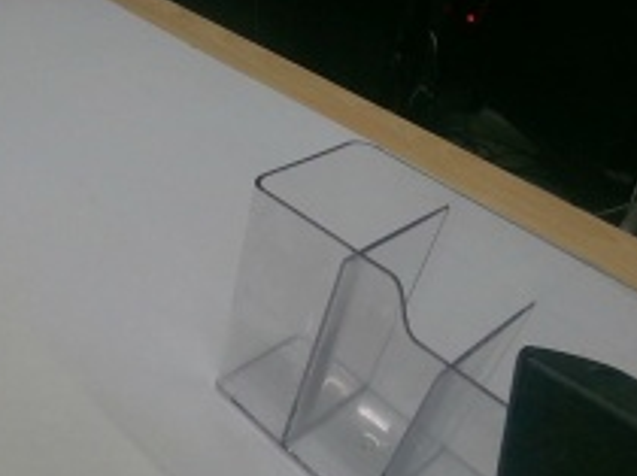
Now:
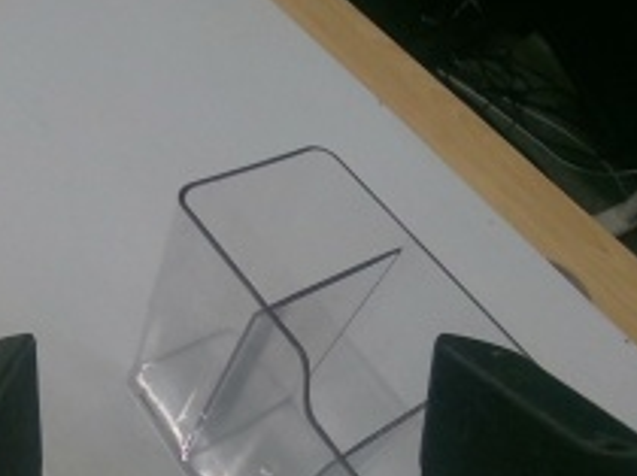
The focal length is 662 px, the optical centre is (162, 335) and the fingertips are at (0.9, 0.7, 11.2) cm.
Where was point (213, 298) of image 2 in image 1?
[287, 290]
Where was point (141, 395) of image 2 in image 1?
[231, 399]
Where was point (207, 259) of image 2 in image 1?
[292, 225]
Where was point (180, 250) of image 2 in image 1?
[261, 229]
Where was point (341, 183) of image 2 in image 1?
[385, 164]
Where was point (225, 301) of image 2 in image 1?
[310, 266]
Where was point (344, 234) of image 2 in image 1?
[398, 200]
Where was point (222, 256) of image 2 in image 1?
[304, 218]
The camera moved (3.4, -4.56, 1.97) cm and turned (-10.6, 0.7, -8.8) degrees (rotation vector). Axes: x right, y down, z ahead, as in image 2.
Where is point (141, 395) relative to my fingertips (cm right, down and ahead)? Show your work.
In image 1: (231, 399)
Lens distortion: small
Corrected for the turn = (231, 399) rotated by (10.6, -0.7, 8.8) degrees = (222, 286)
Parallax in y = 286 − 395 = -109 px
Pixels from centre = 286 − 335 = -49 px
Depth = (focal length × move down − pixels from centre × move ahead) ÷ parallax = (662 × (-4.56) − (-49) × 1.97) ÷ (-109) = (-3018.72 − (-96.53)) ÷ (-109) = -2922.19 ÷ (-109) = 26.8 cm
Right of the camera = (x − centre x) × depth ÷ focal length = (141 − 162) × 26.8 ÷ 662 = -0.9 cm
Down from the camera = (y − centre y) × depth ÷ focal length = (395 − 335) × 26.8 ÷ 662 = 2.4 cm
Offset = (right, down, depth) − fingertips = (-0.9, 2.4, 26.8) − (0.9, 0.7, 11.2) = (-1.8, 1.7, 15.6) cm
If I closed now, would that point be between the fingertips? no
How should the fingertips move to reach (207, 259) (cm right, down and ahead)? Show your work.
In image 1: (292, 225)
Lens distortion: small
Corrected for the turn = (292, 225) rotated by (10.6, -0.7, 8.8) degrees = (315, 117)
Parallax in y = 117 − 259 = -142 px
Pixels from centre = 117 − 335 = -218 px
Depth = (focal length × move down − pixels from centre × move ahead) ÷ parallax = (662 × (-4.56) − (-218) × 1.97) ÷ (-142) = (-3018.72 − (-429.46)) ÷ (-142) = -2589.26 ÷ (-142) = 18.2 cm
Right of the camera = (x − centre x) × depth ÷ focal length = (207 − 162) × 18.2 ÷ 662 = 1.2 cm
Down from the camera = (y − centre y) × depth ÷ focal length = (259 − 335) × 18.2 ÷ 662 = -2.1 cm
Offset = (right, down, depth) − fingertips = (1.2, -2.1, 18.2) − (0.9, 0.7, 11.2) = (0.3, -2.8, 7.0) cm
If I closed now, would that point be between the fingertips? no
